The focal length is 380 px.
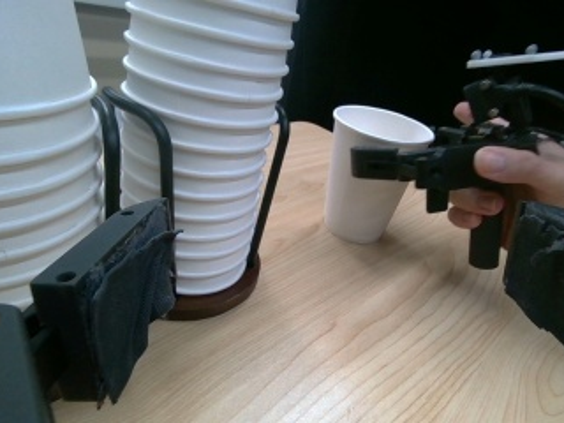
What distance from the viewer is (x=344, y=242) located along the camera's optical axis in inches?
14.15

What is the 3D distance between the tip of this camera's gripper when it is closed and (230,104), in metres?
0.107

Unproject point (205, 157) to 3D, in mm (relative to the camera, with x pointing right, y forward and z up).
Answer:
(-40, 202, 28)

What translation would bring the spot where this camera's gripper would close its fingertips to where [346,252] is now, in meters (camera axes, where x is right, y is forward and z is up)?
(0.043, 0.231, -0.030)

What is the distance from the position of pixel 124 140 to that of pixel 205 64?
68 millimetres

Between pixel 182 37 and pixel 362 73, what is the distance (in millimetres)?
1199

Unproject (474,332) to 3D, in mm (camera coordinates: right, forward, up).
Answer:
(146, 281, -91)

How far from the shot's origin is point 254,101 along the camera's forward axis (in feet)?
0.644

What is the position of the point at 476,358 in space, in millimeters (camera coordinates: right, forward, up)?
(135, 258, -102)

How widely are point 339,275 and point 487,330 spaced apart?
120mm

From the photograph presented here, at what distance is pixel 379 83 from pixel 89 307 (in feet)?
4.218

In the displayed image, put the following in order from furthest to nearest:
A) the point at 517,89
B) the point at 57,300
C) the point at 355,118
the point at 355,118 → the point at 517,89 → the point at 57,300

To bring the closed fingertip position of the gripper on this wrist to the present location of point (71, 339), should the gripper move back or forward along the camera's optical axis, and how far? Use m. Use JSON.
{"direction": "back", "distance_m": 0.047}

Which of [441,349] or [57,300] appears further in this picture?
[441,349]

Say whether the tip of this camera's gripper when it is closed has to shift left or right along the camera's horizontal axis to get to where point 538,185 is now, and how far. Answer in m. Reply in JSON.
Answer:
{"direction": "right", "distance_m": 0.153}

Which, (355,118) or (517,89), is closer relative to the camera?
(517,89)

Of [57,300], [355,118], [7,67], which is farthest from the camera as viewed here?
[355,118]

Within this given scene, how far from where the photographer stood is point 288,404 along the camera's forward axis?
8.18 inches

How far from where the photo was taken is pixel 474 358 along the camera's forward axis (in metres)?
0.258

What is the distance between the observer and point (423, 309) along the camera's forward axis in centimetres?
29.4

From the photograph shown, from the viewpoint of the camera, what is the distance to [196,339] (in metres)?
0.236

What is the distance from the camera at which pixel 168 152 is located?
192mm

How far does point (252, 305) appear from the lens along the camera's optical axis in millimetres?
268

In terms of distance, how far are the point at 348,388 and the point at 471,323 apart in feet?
0.422

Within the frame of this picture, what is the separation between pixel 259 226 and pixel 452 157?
0.138 m

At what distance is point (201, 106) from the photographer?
0.618 ft

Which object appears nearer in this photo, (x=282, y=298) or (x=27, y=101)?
(x=27, y=101)
